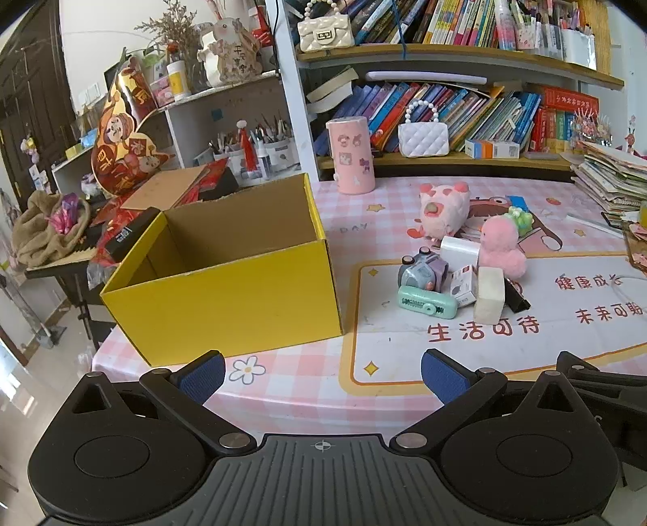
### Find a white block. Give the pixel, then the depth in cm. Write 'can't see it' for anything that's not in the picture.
[489, 300], 27.8 cm

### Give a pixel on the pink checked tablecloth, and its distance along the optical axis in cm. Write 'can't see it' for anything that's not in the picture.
[307, 389], 27.8 cm

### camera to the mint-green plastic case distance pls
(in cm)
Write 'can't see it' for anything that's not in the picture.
approximately 31.9 cm

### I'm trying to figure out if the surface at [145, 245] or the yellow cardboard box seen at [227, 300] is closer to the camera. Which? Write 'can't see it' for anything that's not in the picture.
the yellow cardboard box seen at [227, 300]

